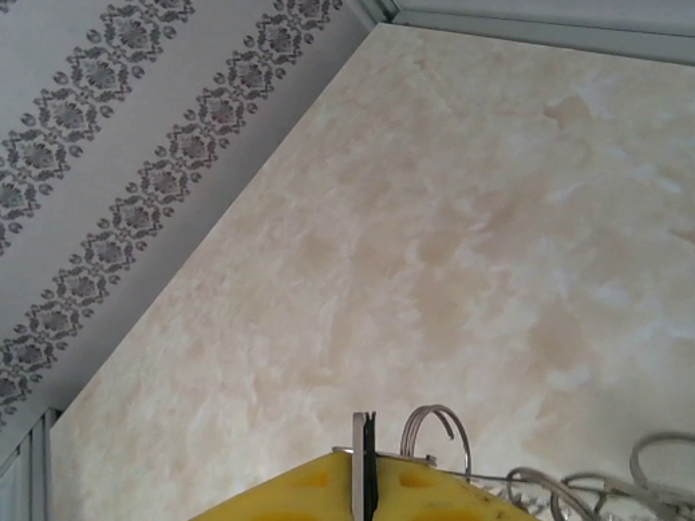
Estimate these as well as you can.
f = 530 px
What depth would a depth sensor at the camera report for the spot at pixel (x=472, y=431)? No need to be exact.
32 cm
What depth would a depth sensor at the camera report for the spot at pixel (x=672, y=213)? No need to be exact.
31 cm
Calculate the distance from the spot at pixel (x=127, y=504) to the spot at pixel (x=474, y=19). No need to be exact.
62 cm
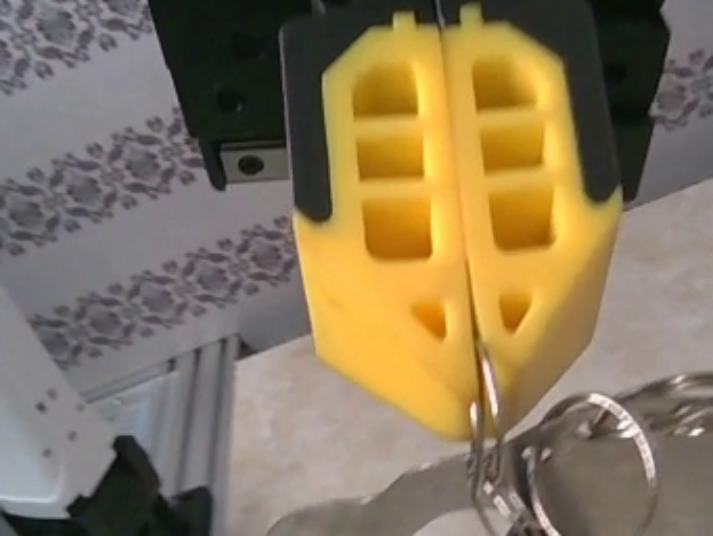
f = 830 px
What depth would a depth sensor at the camera report for the spot at pixel (x=266, y=42)? No need to be exact.
16 cm
What depth would a depth sensor at the camera report for the spot at pixel (x=111, y=65)? No need to be exact.
72 cm
Calculate the distance from the spot at pixel (x=266, y=42) to the spot at pixel (x=640, y=40). No need to be exact.
8 cm
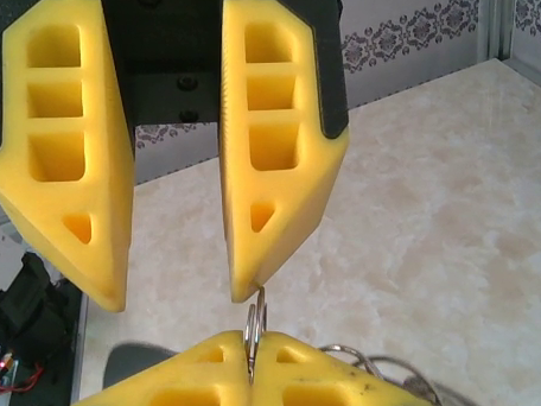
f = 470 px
What depth would a depth sensor at the camera report for the spot at pixel (x=267, y=378)? No need to be exact.
7 cm
What depth would a depth sensor at the camera report for the spot at pixel (x=303, y=287)? No need to be exact.
54 cm
Calculate the distance from the spot at pixel (x=267, y=378) to the spot at pixel (x=303, y=287). No need to be exact.
48 cm
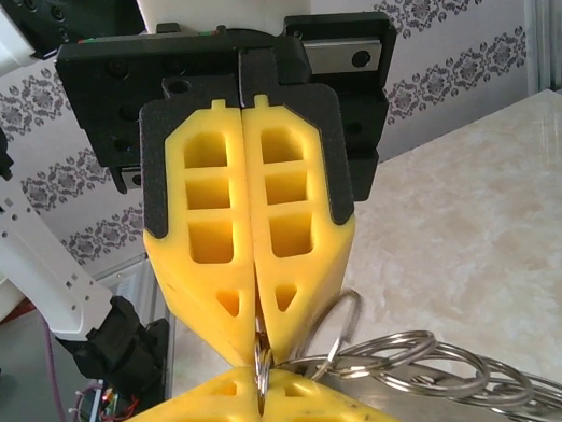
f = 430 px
What depth would a depth sensor at the camera report for the spot at pixel (x=292, y=152)? No need to be exact.
11 cm
What depth would a depth sensor at the camera report for the spot at pixel (x=519, y=217)? No need to be exact.
55 cm
Calculate the distance from the spot at pixel (x=295, y=337) to the spot at pixel (x=28, y=343). No need to be exact.
83 cm
